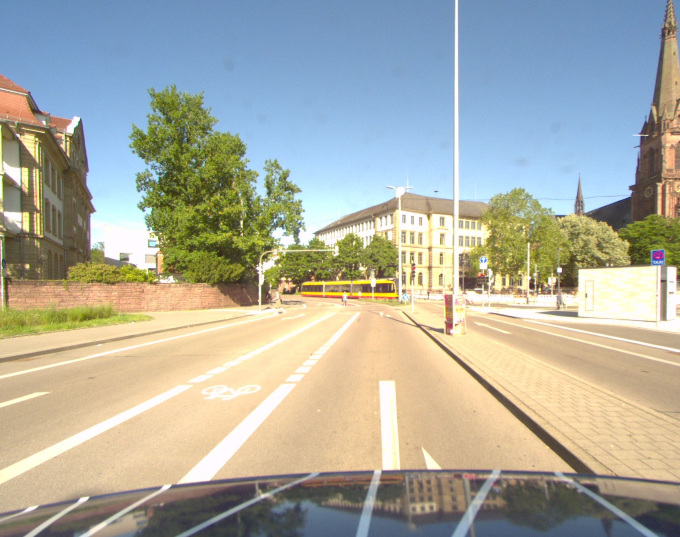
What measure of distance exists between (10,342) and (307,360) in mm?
10615

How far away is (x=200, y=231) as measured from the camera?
3442 centimetres

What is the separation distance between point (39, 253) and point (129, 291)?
1288cm

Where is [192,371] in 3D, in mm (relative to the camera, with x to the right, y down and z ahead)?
(-3202, 2316, 8064)

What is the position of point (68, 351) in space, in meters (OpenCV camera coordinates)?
(-8.04, 2.54, 11.38)

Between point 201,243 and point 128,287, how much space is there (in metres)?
9.06

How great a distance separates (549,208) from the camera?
60.6 metres

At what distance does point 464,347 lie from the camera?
29.2ft

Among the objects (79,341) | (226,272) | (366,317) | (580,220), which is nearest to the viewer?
(79,341)

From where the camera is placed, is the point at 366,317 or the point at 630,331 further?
the point at 366,317

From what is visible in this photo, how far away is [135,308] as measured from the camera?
88.6ft

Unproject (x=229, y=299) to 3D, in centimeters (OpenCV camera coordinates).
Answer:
(-1024, 306, 3481)

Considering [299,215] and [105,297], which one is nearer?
[105,297]

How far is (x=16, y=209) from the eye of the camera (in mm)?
32957

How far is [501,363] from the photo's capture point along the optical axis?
6.77 meters

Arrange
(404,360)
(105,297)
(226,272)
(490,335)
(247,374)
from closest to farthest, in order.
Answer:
1. (247,374)
2. (404,360)
3. (490,335)
4. (105,297)
5. (226,272)

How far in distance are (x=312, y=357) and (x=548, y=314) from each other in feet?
64.0

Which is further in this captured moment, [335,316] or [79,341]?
[335,316]

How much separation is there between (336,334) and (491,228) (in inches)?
2669

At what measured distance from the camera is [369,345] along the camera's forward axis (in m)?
10.7

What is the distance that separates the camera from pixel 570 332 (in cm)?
1312

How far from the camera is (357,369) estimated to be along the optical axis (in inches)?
295

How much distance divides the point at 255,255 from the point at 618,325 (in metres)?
28.9
